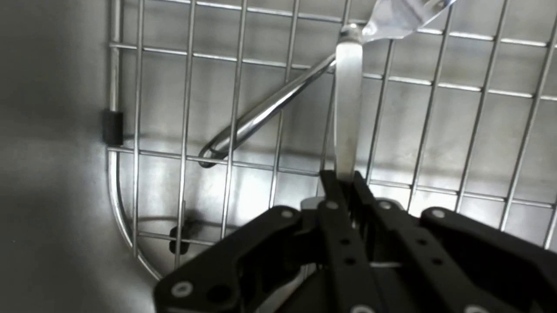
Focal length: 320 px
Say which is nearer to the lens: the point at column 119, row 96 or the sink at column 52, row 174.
The sink at column 52, row 174 is the nearer one.
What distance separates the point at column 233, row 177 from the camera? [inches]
It's about 8.1 inches away.
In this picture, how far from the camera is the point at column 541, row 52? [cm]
Looks like 18.5 centimetres.
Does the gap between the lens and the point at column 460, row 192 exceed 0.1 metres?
yes
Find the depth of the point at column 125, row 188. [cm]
That's 20.3 centimetres.
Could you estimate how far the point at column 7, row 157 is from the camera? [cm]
Roughly 13.9 centimetres from the viewpoint.
